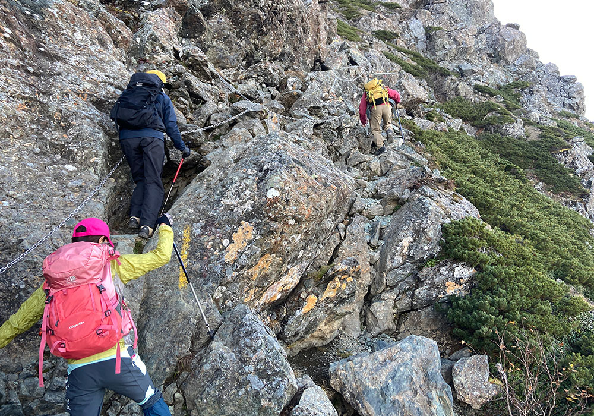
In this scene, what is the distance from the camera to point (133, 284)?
489 cm

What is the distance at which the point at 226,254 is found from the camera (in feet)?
17.5

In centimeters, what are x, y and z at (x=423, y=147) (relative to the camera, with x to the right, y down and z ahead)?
(571, -273, 1420)

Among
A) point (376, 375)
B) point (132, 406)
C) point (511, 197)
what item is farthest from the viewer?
point (511, 197)

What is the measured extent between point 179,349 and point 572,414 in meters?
6.04

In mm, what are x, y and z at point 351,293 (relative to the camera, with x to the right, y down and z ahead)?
(1090, 1721, 6289)

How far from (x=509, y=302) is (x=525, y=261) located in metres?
1.85

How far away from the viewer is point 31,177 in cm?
543

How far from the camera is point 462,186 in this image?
11.2 m

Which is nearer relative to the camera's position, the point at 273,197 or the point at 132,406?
the point at 132,406

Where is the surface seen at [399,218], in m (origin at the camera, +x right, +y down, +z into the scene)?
(2.57, 0.28, 7.88)

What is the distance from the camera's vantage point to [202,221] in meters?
5.58

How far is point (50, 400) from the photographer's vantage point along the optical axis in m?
3.92

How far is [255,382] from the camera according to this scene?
419 cm

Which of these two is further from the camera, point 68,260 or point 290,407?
point 290,407

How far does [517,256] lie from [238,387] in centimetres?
686

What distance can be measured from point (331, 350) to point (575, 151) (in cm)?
2204

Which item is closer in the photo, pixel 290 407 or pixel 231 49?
pixel 290 407

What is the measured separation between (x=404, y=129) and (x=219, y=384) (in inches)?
574

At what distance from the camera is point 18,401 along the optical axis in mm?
3777

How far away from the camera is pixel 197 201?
5914mm

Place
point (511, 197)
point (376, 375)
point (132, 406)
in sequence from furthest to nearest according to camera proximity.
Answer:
point (511, 197)
point (376, 375)
point (132, 406)

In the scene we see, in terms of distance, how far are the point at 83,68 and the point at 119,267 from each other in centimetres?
610
